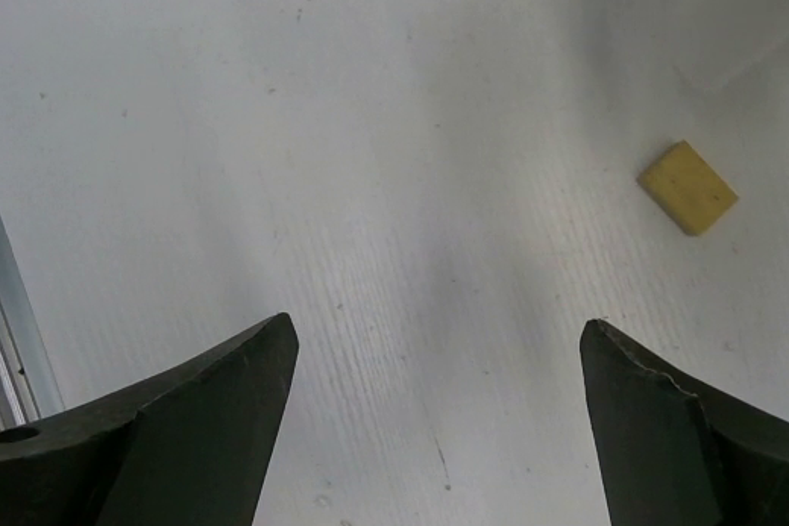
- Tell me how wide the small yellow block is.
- 2.4 cm or so.
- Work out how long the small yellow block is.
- It measures roughly 3.4 cm.
